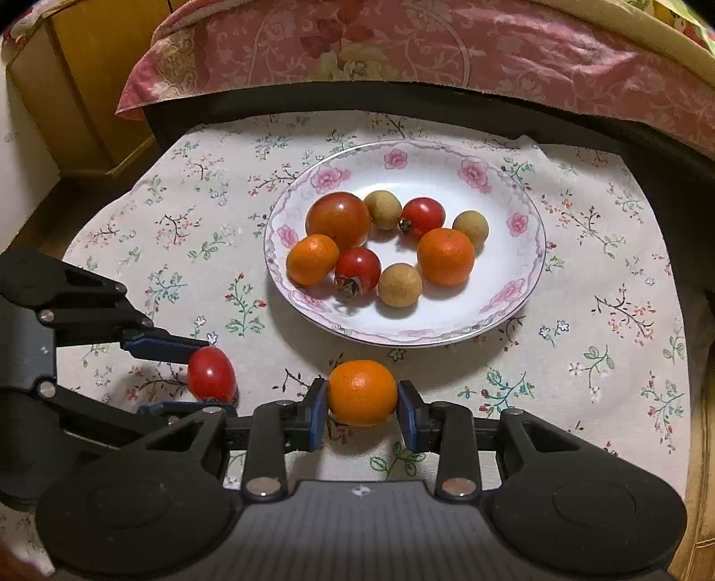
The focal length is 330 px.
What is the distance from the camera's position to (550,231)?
0.22m

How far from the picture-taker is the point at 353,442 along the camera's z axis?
0.17 m

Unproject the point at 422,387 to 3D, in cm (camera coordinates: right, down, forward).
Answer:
(3.5, 4.2, 18.0)

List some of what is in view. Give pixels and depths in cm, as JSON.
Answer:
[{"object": "small orange mandarin", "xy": [362, 392], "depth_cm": 12.8}]

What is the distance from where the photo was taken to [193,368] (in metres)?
0.17

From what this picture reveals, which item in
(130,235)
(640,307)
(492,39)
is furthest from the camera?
(130,235)

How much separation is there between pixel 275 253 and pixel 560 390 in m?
0.19

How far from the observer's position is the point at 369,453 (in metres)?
0.16

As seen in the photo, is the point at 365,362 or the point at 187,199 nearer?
the point at 365,362

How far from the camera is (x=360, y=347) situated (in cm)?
19.7

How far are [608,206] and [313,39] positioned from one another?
338 millimetres

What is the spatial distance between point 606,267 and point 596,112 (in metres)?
0.16

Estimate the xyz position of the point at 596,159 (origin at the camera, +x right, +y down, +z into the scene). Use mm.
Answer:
(241, -155, 248)

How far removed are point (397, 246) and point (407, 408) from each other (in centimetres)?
14.2

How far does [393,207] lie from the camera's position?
218 mm

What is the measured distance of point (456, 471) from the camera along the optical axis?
0.205ft

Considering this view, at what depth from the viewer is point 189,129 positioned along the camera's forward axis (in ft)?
1.31

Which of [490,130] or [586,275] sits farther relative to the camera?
[490,130]
